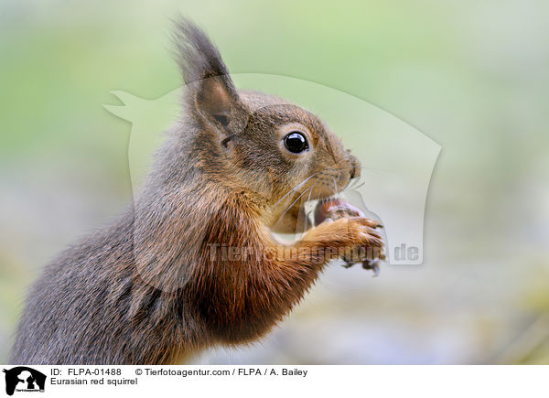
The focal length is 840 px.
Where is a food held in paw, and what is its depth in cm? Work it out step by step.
Location: (358, 252)
Edges: (326, 199), (379, 271)
Span in the image = sqrt((379 - 326)^2 + (271 - 199)^2) = 89 px
Actual span ≈ 3.1 cm
Distance = focal length * actual span / span in the image = 840 * 3.1 / 89 = 29.3 cm
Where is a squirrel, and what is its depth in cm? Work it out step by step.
Location: (188, 225)
Edges: (13, 362), (317, 118)
Span in the image = sqrt((317 - 13)^2 + (362 - 118)^2) = 390 px
Actual span ≈ 12.9 cm
Distance = focal length * actual span / span in the image = 840 * 12.9 / 390 = 27.8 cm
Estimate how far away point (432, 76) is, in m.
0.375
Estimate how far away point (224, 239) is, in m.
0.274
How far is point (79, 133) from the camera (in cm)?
34.1
